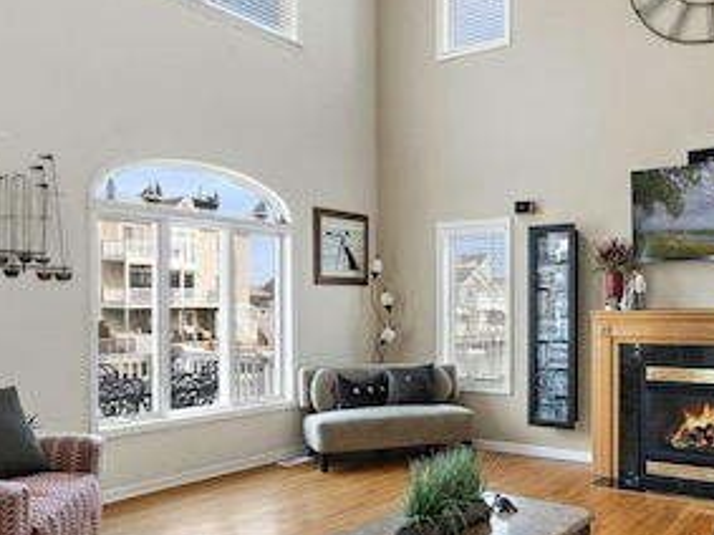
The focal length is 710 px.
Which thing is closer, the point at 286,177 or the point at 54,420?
the point at 54,420

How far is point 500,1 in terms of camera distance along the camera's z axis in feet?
21.9

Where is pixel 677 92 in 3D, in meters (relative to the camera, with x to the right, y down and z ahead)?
(2.55, -1.38, 5.56)

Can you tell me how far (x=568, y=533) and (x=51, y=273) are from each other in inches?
144

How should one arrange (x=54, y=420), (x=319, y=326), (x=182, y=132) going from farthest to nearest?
(x=319, y=326), (x=182, y=132), (x=54, y=420)

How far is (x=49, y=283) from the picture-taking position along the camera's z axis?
15.7 ft

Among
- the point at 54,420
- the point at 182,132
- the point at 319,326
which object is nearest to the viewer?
the point at 54,420

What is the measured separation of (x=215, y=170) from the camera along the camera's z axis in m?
5.92

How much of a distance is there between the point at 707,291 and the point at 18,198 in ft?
15.9

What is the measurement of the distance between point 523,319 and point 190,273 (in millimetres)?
2872

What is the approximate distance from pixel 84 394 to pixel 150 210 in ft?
4.58

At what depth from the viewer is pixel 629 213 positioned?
18.7 feet

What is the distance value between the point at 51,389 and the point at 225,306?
1.61 m

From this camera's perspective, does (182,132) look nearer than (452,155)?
Yes

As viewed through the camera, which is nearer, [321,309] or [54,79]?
[54,79]

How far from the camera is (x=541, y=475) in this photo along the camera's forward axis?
212 inches

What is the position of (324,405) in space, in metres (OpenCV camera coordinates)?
(-0.26, 1.20, 6.12)

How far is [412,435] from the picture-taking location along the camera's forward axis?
5.85m

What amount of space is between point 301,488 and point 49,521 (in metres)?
2.30

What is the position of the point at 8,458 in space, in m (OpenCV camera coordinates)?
(-1.70, 0.96, 3.65)

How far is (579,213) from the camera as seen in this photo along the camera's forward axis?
5.99 m

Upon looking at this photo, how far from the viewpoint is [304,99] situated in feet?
21.8

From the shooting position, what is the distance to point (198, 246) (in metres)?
5.85
